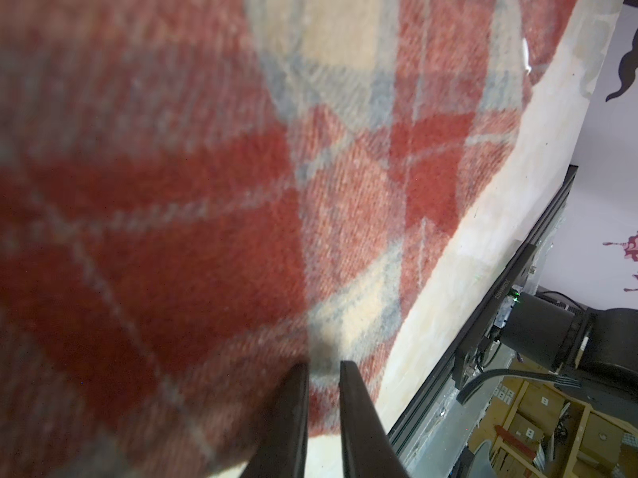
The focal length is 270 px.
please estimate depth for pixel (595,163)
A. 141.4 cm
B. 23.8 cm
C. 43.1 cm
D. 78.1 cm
C
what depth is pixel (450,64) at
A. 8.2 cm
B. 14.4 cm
A
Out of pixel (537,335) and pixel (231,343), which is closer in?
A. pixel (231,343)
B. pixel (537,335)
A
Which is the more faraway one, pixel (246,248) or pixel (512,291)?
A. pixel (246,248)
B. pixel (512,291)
B
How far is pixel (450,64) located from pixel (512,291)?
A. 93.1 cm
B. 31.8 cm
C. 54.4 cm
B
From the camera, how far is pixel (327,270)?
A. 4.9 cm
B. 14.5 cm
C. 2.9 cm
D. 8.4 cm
D
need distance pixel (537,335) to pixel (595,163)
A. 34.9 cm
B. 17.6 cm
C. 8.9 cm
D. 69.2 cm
A
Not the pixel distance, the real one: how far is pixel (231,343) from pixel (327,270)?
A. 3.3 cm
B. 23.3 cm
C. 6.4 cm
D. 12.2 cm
A
